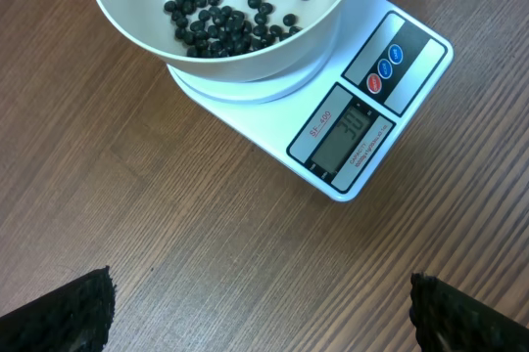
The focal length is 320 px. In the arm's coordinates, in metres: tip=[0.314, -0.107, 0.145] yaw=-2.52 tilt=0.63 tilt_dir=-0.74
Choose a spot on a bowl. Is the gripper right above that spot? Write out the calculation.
Bowl: at (138, 18)
Where the gripper would land: (296, 250)
Error right in the image ≈ -0.099 m
Error up in the image ≈ 0.153 m
Image right, in the arm's axes = (cos(yaw), sin(yaw)) = (cos(-2.52), sin(-2.52)) = (-0.813, -0.582)
Image up, in the arm's axes = (-sin(yaw), cos(yaw)) = (0.582, -0.813)
Move = error right × image right + error up × image up = -0.099 × (-0.813, -0.582) + 0.153 × (0.582, -0.813) = (0.170, -0.067) m
New position = tip + move = (0.314, -0.107) + (0.170, -0.067) = (0.484, -0.174) m
Length of the move = √(0.170² + (-0.067)²) = 0.183 m
Lined up (within 0.02 m)? 0.183 ≥ 0.02, so no
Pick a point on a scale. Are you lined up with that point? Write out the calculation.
Scale: at (323, 113)
Where the gripper would land: (296, 250)
Error right in the image ≈ 0.022 m
Error up in the image ≈ 0.103 m
Image right, in the arm's axes = (cos(yaw), sin(yaw)) = (cos(-2.52), sin(-2.52)) = (-0.813, -0.582)
Image up, in the arm's axes = (-sin(yaw), cos(yaw)) = (0.582, -0.813)
Move = error right × image right + error up × image up = 0.022 × (-0.813, -0.582) + 0.103 × (0.582, -0.813) = (0.042, -0.097) m
New position = tip + move = (0.314, -0.107) + (0.042, -0.097) = (0.356, -0.204) m
Length of the move = √(0.042² + (-0.097)²) = 0.106 m
Lined up (within 0.02 m)? 0.106 ≥ 0.02, so no
